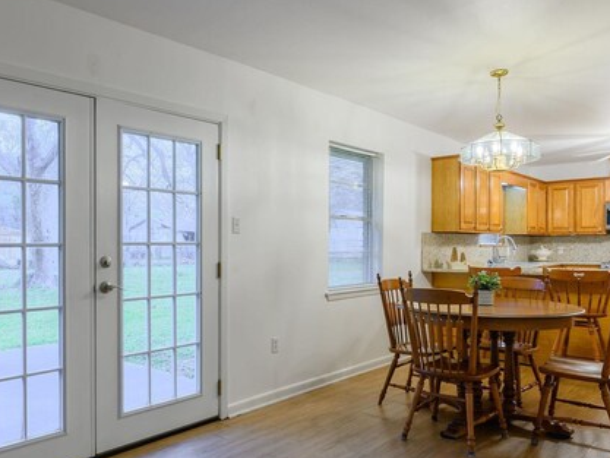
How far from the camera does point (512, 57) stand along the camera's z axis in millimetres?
3573

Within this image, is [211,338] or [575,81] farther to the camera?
[575,81]

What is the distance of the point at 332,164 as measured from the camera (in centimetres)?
467

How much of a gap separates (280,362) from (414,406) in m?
1.18

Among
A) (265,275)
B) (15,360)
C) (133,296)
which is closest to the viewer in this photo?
(15,360)

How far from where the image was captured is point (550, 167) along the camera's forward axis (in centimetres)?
830

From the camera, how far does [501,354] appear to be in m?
4.08

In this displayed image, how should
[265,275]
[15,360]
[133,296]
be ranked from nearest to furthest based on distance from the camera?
[15,360] < [133,296] < [265,275]

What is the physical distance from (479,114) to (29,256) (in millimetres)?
4229

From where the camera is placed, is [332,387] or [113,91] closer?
[113,91]

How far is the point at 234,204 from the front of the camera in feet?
11.8

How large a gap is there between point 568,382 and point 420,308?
230cm

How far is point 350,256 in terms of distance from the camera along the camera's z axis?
486 cm

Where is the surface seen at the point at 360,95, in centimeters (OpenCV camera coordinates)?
(47, -114, 450)

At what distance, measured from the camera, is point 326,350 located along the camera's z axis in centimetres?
439

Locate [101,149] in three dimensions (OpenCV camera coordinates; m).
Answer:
(-1.14, -0.44, 2.87)

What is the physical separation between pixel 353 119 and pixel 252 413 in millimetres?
2702

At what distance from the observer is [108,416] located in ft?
9.35

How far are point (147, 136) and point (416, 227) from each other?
132 inches

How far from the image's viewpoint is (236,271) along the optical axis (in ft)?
11.8

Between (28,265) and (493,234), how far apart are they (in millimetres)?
6014

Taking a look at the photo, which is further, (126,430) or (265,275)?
(265,275)

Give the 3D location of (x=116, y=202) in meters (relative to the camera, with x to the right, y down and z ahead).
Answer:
(-1.08, -0.15, 2.92)
